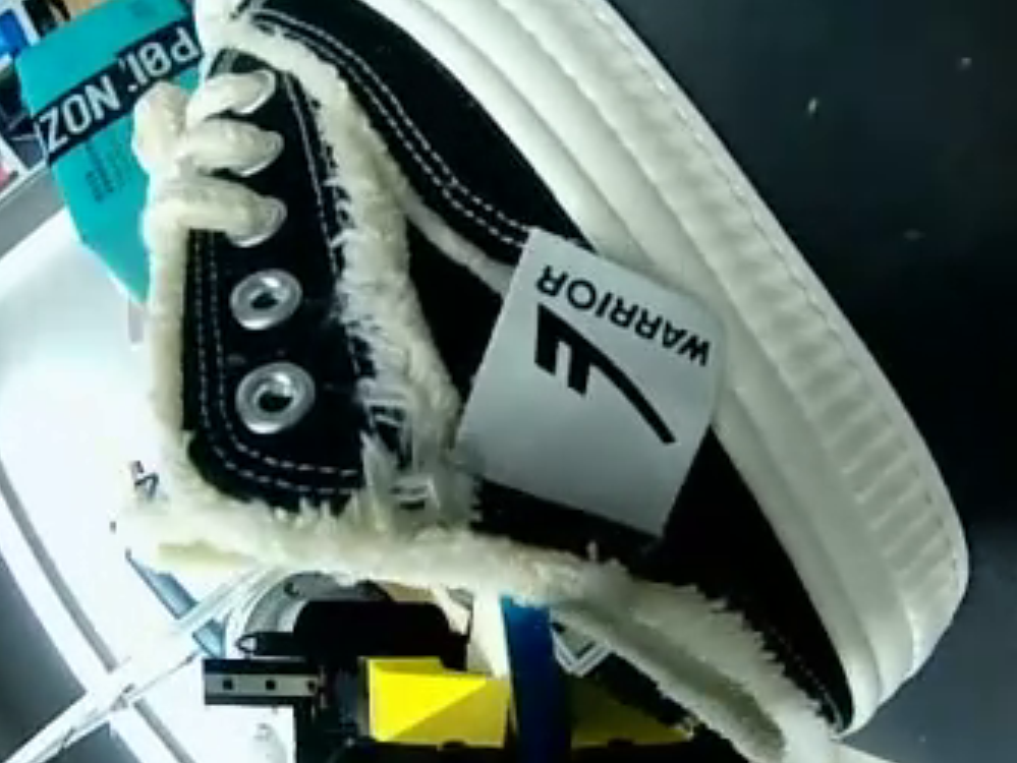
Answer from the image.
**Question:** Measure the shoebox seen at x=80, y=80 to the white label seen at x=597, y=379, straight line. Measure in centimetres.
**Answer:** Approx. 49.3 cm.

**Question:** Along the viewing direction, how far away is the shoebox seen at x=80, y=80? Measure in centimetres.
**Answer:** Approx. 34.2 cm.

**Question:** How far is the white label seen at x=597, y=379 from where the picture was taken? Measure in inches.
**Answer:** Approx. 3.8 in.

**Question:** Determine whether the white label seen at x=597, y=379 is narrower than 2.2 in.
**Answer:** Yes.

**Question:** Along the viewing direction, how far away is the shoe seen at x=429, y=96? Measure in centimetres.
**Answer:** Approx. 10.3 cm.

